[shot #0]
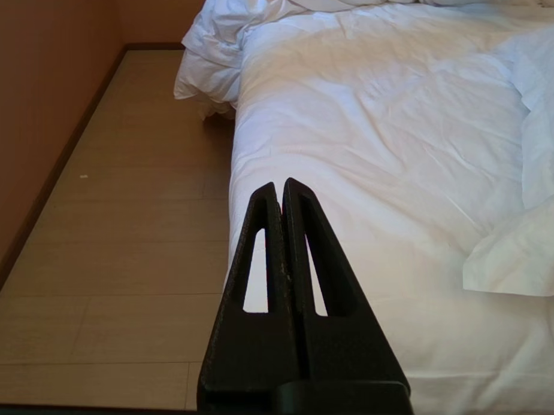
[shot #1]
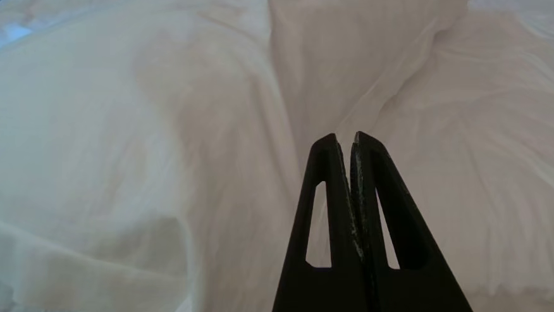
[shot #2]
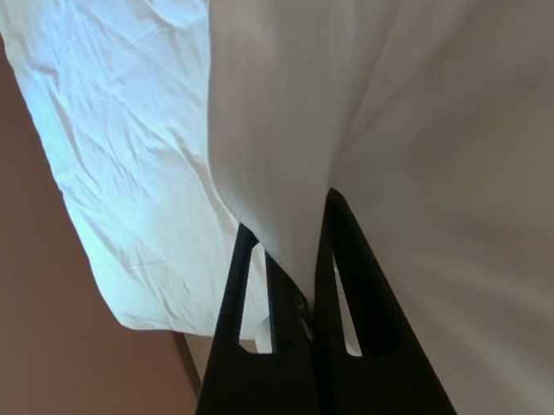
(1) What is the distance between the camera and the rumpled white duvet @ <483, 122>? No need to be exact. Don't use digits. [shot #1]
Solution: five hundred forty-eight millimetres
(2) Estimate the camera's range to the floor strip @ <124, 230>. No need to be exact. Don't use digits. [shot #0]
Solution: one thousand two hundred eighty-nine millimetres
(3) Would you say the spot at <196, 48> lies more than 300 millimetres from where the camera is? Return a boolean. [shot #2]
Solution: true
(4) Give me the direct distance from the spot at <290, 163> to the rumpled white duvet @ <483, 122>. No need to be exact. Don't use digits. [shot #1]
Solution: three hundred sixty-three millimetres
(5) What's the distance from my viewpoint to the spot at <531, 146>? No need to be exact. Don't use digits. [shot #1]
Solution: five hundred six millimetres
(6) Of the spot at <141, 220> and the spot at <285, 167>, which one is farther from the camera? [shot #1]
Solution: the spot at <285, 167>
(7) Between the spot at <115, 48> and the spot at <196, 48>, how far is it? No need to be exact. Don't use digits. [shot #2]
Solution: one hundred ninety-five millimetres
